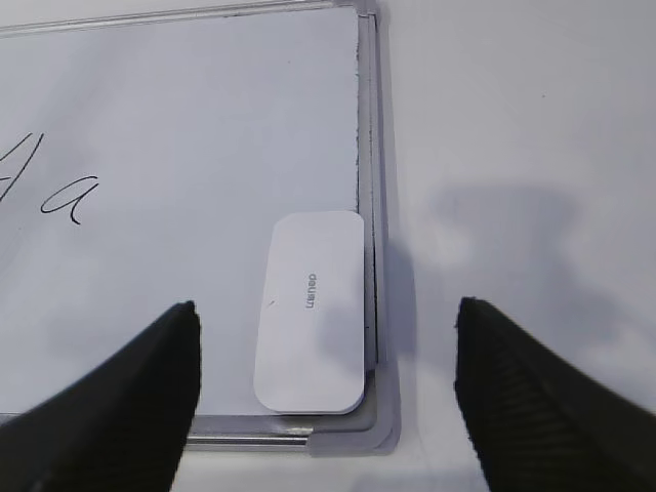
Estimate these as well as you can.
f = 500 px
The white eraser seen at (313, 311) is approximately 6.0 cm in width.
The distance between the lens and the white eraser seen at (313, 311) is 29.0 cm.
